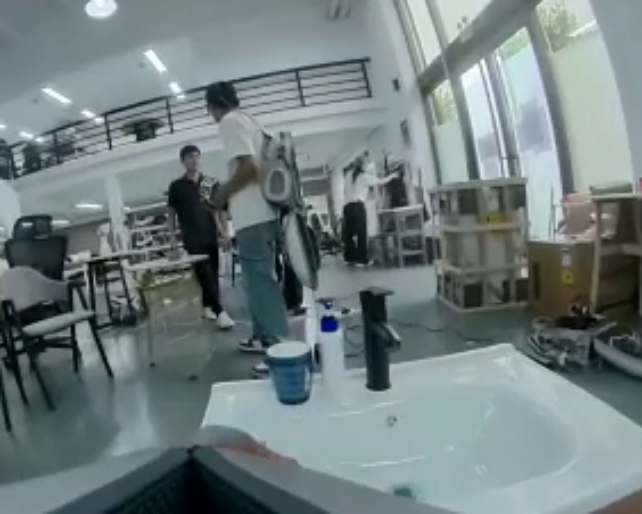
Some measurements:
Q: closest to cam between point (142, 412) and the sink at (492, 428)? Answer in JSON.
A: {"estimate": "sink at (492, 428)"}
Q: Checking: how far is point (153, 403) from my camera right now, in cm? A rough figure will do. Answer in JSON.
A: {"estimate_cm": 143}
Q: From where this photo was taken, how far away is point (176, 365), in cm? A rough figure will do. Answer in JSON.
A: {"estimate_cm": 193}
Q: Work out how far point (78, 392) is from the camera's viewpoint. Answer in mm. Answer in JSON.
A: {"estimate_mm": 1500}
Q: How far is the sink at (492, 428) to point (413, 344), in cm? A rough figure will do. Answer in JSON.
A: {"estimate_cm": 160}
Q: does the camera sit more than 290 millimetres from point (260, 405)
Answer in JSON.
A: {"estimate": true}
